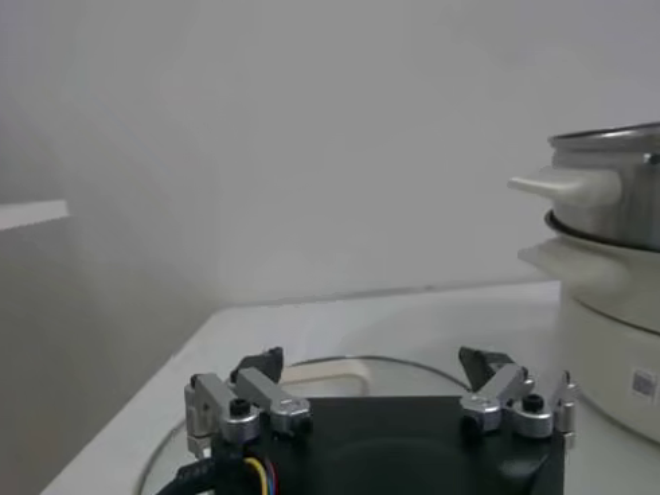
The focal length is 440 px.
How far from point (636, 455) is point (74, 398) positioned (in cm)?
85.2

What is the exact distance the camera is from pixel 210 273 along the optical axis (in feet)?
2.37

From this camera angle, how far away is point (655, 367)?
11.20 inches

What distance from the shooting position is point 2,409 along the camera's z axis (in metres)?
0.82

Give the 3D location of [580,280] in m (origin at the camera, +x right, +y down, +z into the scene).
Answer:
(0.176, 0.023, 0.302)

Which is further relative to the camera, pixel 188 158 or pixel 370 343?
pixel 188 158

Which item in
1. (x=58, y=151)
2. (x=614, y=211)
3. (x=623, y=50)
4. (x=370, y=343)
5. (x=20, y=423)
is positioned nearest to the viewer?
(x=614, y=211)

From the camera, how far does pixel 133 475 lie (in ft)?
1.17

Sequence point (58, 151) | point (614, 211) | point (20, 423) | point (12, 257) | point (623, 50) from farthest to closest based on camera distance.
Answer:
1. point (20, 423)
2. point (12, 257)
3. point (58, 151)
4. point (623, 50)
5. point (614, 211)

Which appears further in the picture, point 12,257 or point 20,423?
point 20,423

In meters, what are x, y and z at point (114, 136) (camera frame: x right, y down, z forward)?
(-0.326, -0.168, 0.683)

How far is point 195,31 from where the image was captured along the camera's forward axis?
63.6cm

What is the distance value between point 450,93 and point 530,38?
0.13 m

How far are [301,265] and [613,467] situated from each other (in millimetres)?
491

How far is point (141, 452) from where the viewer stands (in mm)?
386

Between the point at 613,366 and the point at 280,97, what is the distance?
53.2cm

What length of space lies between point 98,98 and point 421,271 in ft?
1.81

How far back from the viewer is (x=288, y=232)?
0.69 meters

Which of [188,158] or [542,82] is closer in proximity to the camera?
[542,82]

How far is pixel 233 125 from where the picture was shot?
663 millimetres

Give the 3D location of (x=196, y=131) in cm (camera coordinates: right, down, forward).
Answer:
(-19.8, -17.3, 67.0)

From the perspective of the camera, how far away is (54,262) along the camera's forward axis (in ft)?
2.44

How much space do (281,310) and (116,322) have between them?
11.84 inches
